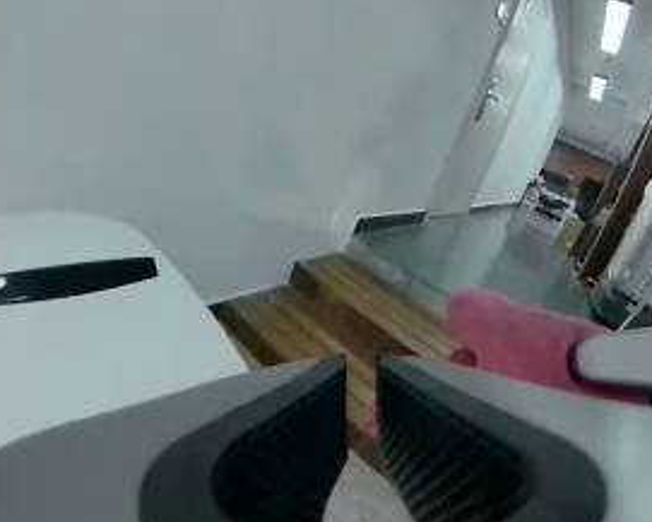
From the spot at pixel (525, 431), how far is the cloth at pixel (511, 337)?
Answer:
~12.9 centimetres.
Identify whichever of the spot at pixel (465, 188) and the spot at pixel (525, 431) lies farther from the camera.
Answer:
The spot at pixel (465, 188).
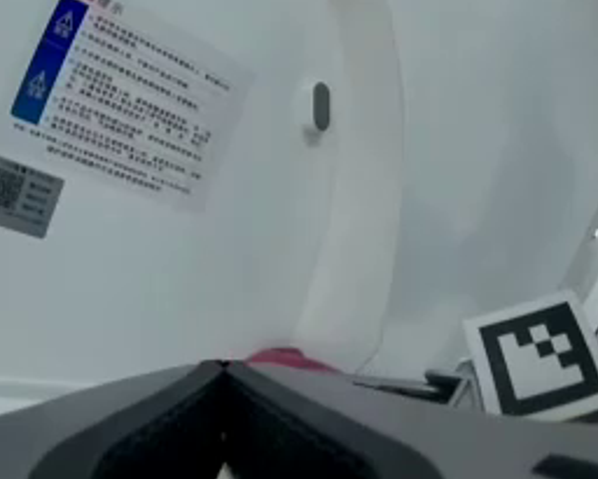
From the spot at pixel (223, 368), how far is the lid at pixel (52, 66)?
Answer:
~18.4 centimetres.
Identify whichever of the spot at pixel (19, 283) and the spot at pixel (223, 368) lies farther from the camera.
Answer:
The spot at pixel (19, 283).
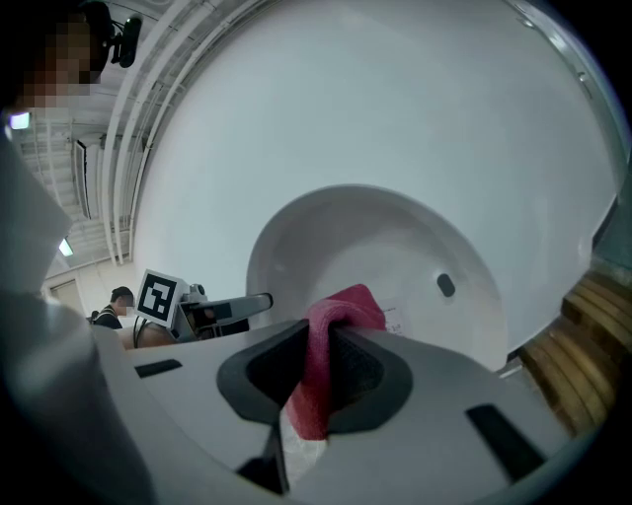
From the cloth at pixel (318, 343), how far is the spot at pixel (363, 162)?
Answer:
~46.9 centimetres.
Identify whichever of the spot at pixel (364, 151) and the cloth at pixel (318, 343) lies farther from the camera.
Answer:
The spot at pixel (364, 151).
